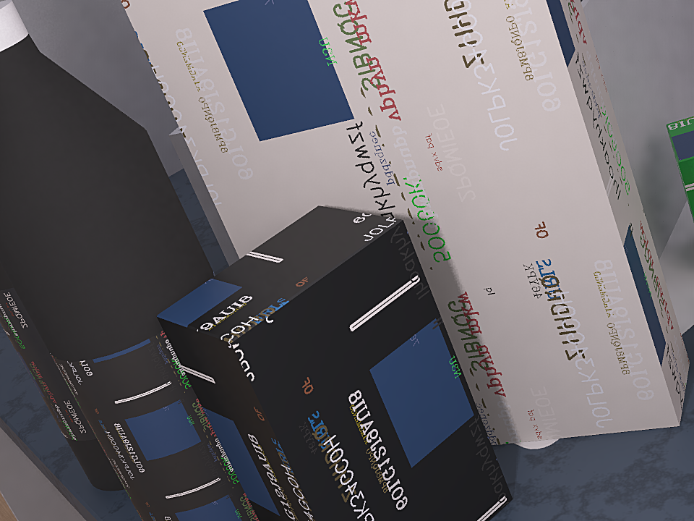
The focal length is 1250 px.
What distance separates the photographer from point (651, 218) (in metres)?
0.78

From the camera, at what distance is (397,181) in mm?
607

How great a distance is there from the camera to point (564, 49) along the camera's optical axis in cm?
55.1

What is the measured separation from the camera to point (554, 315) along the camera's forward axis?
2.029 ft

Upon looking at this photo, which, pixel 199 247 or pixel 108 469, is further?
pixel 108 469

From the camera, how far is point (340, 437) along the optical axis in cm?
55.7

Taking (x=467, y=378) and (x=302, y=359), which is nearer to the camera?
(x=302, y=359)

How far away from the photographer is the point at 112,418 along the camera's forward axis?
593mm

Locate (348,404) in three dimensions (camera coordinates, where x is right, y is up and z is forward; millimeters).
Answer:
(1, -64, 557)

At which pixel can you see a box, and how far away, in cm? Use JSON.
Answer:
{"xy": [337, 379], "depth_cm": 55.2}

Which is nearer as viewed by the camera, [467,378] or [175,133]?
[467,378]

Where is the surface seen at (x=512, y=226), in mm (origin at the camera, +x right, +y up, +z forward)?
(80, 16, 600)

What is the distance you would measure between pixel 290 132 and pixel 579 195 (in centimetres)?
14.3

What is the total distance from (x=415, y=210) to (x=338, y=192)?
4.0 centimetres

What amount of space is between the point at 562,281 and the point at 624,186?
55mm

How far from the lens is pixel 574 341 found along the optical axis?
0.62 m

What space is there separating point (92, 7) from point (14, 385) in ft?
1.40

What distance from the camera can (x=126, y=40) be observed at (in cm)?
125.4
